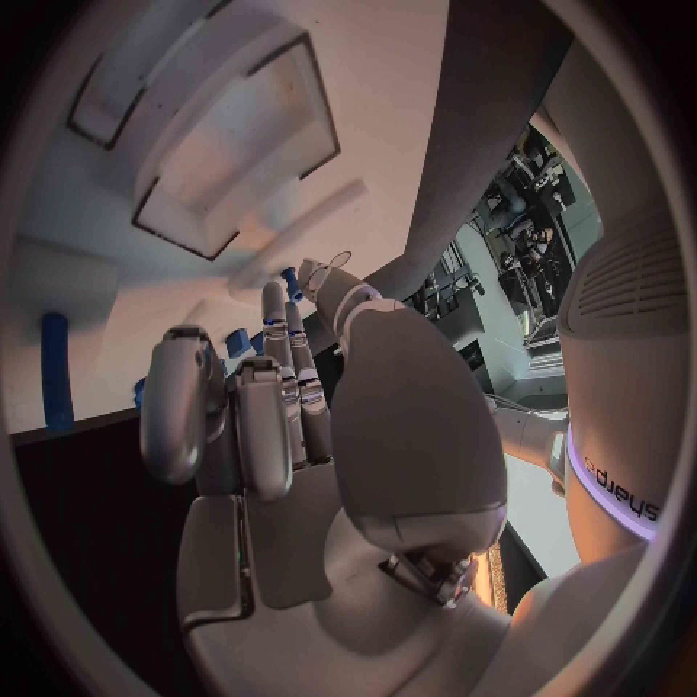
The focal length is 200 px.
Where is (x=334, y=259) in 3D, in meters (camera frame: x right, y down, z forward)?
(-0.007, -0.060, 0.160)

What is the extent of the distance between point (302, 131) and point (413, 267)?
14.02 inches

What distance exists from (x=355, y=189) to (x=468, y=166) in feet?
0.434

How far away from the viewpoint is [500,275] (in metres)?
2.335

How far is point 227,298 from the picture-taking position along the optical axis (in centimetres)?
13.1

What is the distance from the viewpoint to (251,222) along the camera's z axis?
9.0 cm

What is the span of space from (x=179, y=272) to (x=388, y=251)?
21.6cm

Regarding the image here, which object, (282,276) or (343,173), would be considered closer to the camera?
(343,173)

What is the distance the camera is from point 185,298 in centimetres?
10.2

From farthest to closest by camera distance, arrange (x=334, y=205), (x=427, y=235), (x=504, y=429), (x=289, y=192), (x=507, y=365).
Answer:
(x=507, y=365) > (x=504, y=429) > (x=427, y=235) > (x=334, y=205) > (x=289, y=192)

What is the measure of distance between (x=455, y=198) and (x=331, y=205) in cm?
17.4

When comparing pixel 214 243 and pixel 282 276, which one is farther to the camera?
pixel 282 276

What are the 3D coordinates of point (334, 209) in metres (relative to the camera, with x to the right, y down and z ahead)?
(-0.005, -0.068, 0.109)

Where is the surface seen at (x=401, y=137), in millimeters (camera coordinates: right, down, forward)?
(33, -96, 84)

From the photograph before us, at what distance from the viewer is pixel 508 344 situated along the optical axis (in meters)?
2.412

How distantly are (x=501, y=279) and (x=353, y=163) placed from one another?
3.379 meters

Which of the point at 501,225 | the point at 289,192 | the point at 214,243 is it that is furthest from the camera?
the point at 501,225

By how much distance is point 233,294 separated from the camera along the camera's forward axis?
0.126 metres

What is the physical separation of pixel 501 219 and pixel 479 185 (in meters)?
2.511

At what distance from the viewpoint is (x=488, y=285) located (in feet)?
7.921

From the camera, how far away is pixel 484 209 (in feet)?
5.971

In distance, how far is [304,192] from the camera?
0.092 meters

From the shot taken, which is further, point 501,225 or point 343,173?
point 501,225
